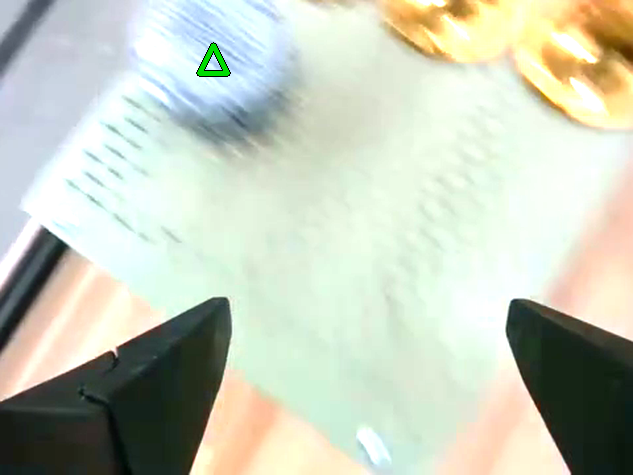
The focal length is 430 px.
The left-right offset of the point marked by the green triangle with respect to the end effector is 56mm left.
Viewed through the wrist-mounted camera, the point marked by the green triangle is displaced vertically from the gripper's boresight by 65mm up.
